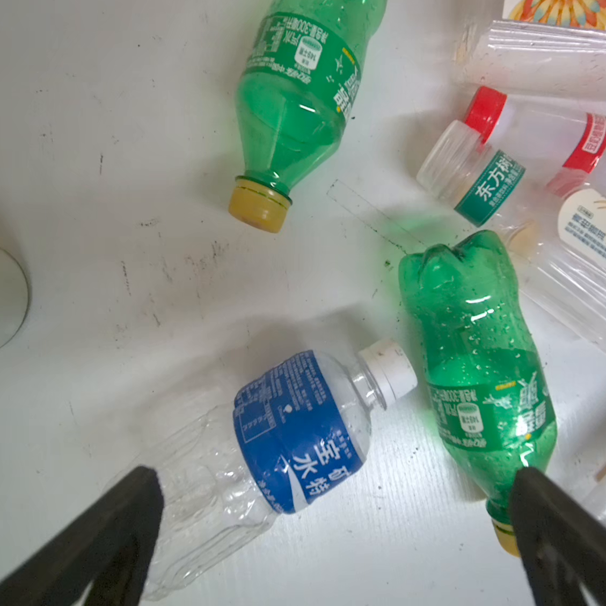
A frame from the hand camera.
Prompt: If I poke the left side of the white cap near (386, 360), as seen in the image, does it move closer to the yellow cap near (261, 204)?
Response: no

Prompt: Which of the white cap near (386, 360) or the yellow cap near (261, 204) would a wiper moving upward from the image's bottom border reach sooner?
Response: the white cap

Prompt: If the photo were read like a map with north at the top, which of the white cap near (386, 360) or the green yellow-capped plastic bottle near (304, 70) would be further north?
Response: the green yellow-capped plastic bottle

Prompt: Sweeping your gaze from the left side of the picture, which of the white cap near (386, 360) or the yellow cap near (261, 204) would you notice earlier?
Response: the yellow cap

